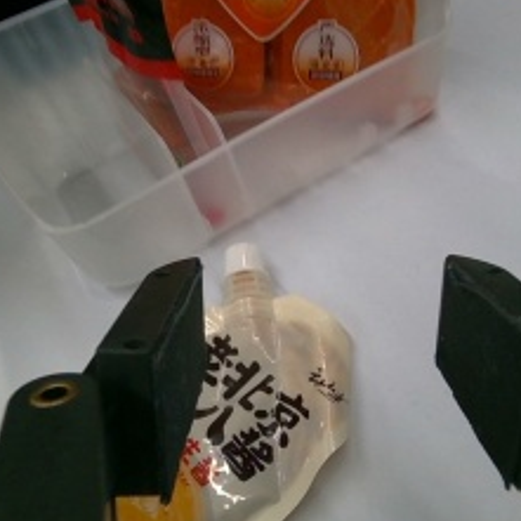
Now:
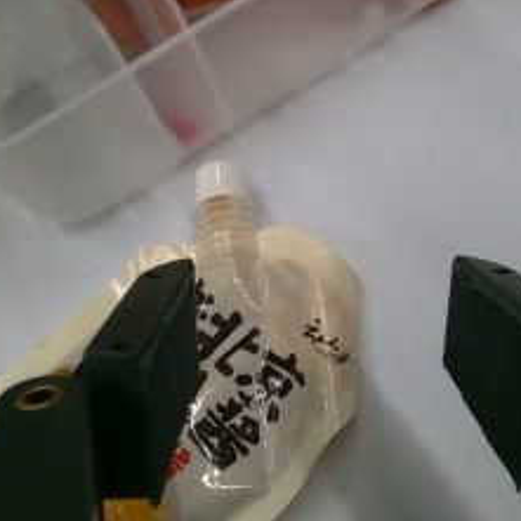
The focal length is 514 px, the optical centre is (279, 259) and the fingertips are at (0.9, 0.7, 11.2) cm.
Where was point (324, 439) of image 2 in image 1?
[323, 458]
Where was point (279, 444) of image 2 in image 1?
[288, 463]
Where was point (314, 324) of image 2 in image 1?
[317, 371]
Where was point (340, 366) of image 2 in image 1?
[336, 404]
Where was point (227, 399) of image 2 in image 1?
[248, 428]
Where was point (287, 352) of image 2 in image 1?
[295, 393]
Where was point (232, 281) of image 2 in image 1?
[252, 338]
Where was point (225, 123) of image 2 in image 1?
[247, 212]
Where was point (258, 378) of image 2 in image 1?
[272, 413]
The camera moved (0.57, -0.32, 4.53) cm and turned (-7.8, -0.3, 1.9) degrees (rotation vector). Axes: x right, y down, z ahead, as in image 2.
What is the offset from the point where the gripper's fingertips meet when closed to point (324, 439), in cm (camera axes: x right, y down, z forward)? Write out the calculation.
In image 1: (323, 458)
Lens distortion: small
Without the rotation = (323, 458) rotated by (7.8, 0.3, -1.9) degrees = (329, 380)
Parallax in y = 380 − 439 = -59 px
Pixels from centre = 380 − 259 = 121 px
Depth = (focal length × move down − pixels from centre × move ahead) / parallax = (514 × (-0.32) − 121 × 4.53) / (-59) = (-164.48 − 548.13) / (-59) = -712.61 / (-59) = 12.1 cm
Right of the camera = (x − centre x) × depth / focal length = (324 − 279) × 12.1 / 514 = 1.1 cm
Down from the camera = (y − centre y) × depth / focal length = (439 − 259) × 12.1 / 514 = 4.2 cm
From the fingertips = (right, down, depth) − fingertips = (1.1, 4.2, 12.1) − (0.9, 0.7, 11.2) = (0.2, 3.5, 0.9) cm
Would closing now pinch that exact spot? no
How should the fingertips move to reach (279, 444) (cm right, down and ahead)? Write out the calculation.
In image 1: (288, 463)
Lens distortion: small
Without the rotation = (288, 463) rotated by (7.8, 0.3, -1.9) degrees = (296, 385)
Parallax in y = 385 − 444 = -59 px
Pixels from centre = 385 − 259 = 126 px
Depth = (focal length × move down − pixels from centre × move ahead) / parallax = (514 × (-0.32) − 126 × 4.53) / (-59) = (-164.48 − 570.78) / (-59) = -735.26 / (-59) = 12.5 cm
Right of the camera = (x − centre x) × depth / focal length = (279 − 279) × 12.5 / 514 = 0.0 cm
Down from the camera = (y − centre y) × depth / focal length = (444 − 259) × 12.5 / 514 = 4.5 cm
From the fingertips = (right, down, depth) − fingertips = (0.0, 4.5, 12.5) − (0.9, 0.7, 11.2) = (-0.9, 3.8, 1.3) cm
Would closing now pinch that exact spot? no
